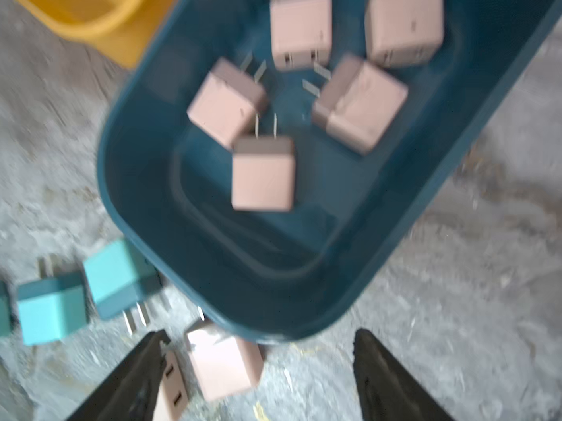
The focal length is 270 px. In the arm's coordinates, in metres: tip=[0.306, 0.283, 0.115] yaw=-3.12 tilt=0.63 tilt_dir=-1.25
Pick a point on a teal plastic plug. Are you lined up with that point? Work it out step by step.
Teal plastic plug: at (51, 298)
Where the gripper would land if lowered vertically: (293, 293)
Error right in the image ≈ -0.187 m
Error up in the image ≈ -0.010 m
Image right, in the arm's axes = (cos(yaw), sin(yaw)) = (cos(-3.12), sin(-3.12)) = (-1.000, -0.022)
Image up, in the arm's axes = (-sin(yaw), cos(yaw)) = (0.022, -1.000)
Move = error right * image right + error up * image up = -0.187 * (-1.000, -0.022) + (-0.010) * (0.022, -1.000) = (0.187, 0.014) m
New position = tip + move = (0.306, 0.283) + (0.187, 0.014) = (0.493, 0.297) m
Distance to move = sqrt(0.187^2 + 0.014^2) = 0.188 m
Lined up (within 0.02 m)? 0.188 >= 0.02, so no
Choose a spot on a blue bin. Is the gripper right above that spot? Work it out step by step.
Blue bin: at (274, 272)
Where the gripper would land if lowered vertically: (293, 293)
Error right in the image ≈ -0.016 m
Error up in the image ≈ 0.012 m
Image right, in the arm's axes = (cos(yaw), sin(yaw)) = (cos(-3.12), sin(-3.12)) = (-1.000, -0.022)
Image up, in the arm's axes = (-sin(yaw), cos(yaw)) = (0.022, -1.000)
Move = error right * image right + error up * image up = -0.016 * (-1.000, -0.022) + 0.012 * (0.022, -1.000) = (0.016, -0.012) m
New position = tip + move = (0.306, 0.283) + (0.016, -0.012) = (0.322, 0.271) m
Distance to move = sqrt(0.016^2 + (-0.012)^2) = 0.02000 m
Lined up (within 0.02 m)? 0.02000 >= 0.02, so no
